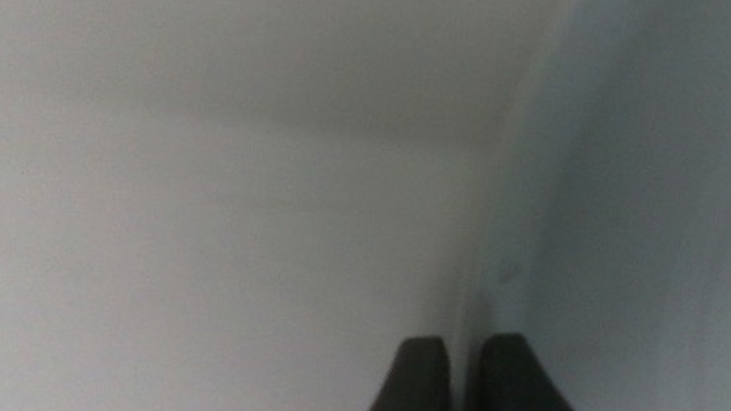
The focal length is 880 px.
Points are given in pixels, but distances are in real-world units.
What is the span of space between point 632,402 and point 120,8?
3.26 inches

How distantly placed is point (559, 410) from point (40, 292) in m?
0.063

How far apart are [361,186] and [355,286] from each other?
0.043 feet

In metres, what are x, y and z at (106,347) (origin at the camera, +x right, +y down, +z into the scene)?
(-0.032, 0.017, 0.114)

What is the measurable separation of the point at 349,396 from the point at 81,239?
39 mm

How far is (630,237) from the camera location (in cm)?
11.4

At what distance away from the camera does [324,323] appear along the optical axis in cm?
11.5

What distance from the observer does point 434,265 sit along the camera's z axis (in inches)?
4.48

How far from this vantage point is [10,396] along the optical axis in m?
0.114

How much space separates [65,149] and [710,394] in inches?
3.52

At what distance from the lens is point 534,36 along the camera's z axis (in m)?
0.108

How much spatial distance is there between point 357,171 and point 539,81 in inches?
1.00

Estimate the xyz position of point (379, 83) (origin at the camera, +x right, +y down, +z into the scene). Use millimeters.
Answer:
(2, -15, 110)

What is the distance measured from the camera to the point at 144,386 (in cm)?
11.5

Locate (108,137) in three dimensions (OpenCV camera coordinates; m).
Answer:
(-0.030, -0.008, 0.109)

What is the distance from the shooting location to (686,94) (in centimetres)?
11.0

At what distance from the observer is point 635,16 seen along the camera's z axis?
0.355 feet

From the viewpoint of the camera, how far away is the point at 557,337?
0.383 ft
